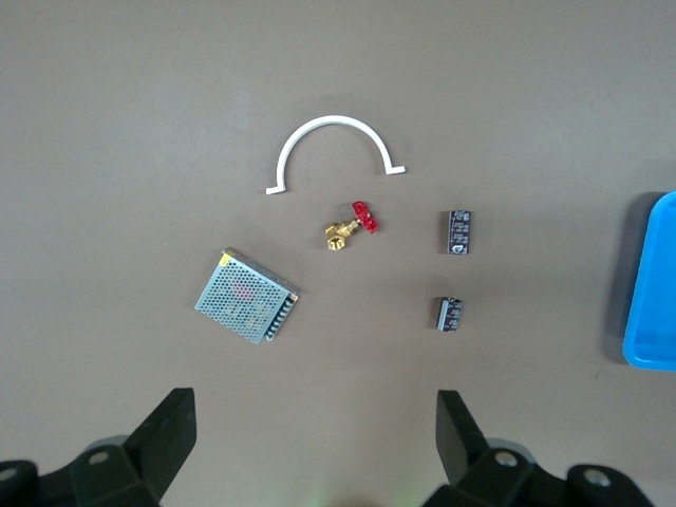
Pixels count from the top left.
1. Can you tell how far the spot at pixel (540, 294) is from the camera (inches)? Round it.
24 inches or so.
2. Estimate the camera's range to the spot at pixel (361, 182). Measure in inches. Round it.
It's about 24 inches away.
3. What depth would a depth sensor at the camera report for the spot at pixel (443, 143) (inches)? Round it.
The depth is 23 inches.
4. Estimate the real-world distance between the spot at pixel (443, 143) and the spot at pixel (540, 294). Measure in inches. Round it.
Best guess: 11 inches.
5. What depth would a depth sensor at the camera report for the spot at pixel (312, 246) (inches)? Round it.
Estimated at 24 inches.
